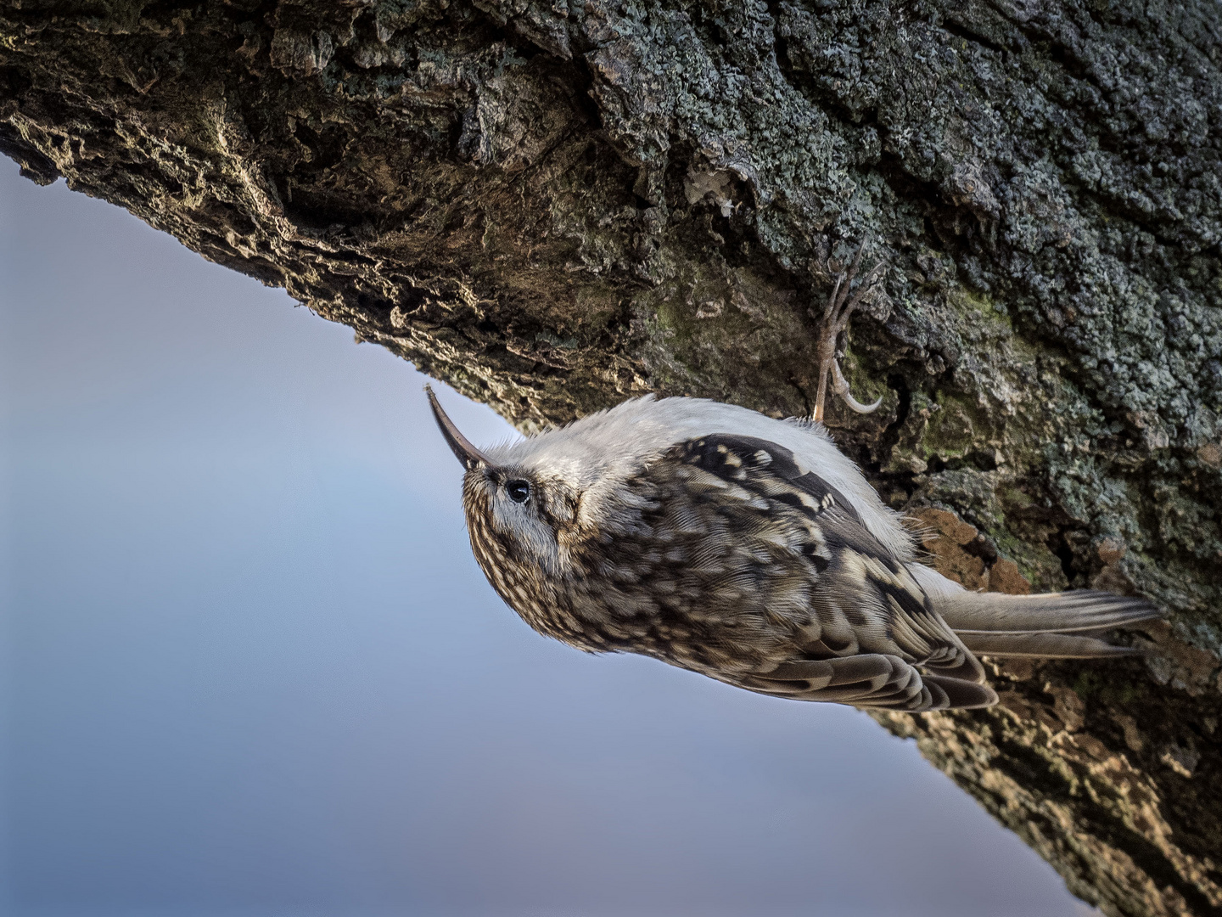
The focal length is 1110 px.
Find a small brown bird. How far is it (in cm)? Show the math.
Position in the image: (746, 561)
Edges: (467, 478), (1127, 655)
Size in the image = sqrt((1127 - 467)^2 + (655 - 478)^2) = 683 px
Real size ≈ 10.8 cm
Depth = focal length * real size / size in the image = 1110 * 10.8 / 683 = 17.6 cm
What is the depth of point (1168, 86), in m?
0.17
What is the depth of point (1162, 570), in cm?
17.4
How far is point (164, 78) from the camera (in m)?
0.14
